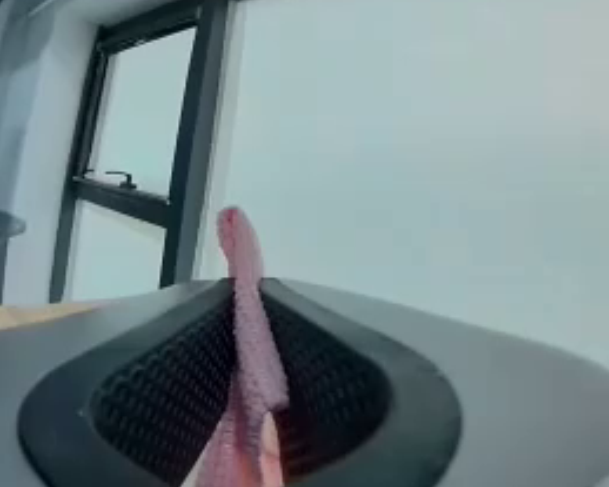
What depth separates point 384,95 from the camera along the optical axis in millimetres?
882

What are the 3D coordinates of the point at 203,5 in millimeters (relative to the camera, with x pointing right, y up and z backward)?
(-355, 837, -1039)

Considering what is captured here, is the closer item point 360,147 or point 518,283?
point 518,283

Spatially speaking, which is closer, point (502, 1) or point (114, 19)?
point (502, 1)

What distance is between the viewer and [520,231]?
0.770 meters

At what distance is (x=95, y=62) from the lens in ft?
4.837

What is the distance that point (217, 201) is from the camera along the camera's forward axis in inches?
46.67

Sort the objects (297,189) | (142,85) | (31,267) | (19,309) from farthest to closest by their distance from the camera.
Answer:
(31,267), (142,85), (297,189), (19,309)

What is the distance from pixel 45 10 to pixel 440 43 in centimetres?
200.7

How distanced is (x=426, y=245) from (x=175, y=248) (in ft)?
2.472

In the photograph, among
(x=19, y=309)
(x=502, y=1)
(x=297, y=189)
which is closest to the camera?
(x=19, y=309)

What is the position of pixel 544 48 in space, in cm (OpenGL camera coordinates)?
(57.8, 39.3, -67.7)

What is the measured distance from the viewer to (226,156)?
1.162 meters

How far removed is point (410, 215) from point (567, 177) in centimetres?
36.6

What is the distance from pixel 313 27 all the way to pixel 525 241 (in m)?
0.822

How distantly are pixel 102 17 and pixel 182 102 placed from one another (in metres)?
0.778

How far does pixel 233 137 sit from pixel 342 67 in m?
0.439

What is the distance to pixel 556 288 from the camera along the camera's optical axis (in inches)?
29.43

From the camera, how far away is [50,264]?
161.2 centimetres

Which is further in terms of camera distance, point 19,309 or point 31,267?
point 31,267

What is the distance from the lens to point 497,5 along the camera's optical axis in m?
0.704

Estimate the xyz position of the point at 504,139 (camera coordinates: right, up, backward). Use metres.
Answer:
(0.463, 0.204, -0.760)

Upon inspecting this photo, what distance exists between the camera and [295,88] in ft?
3.313
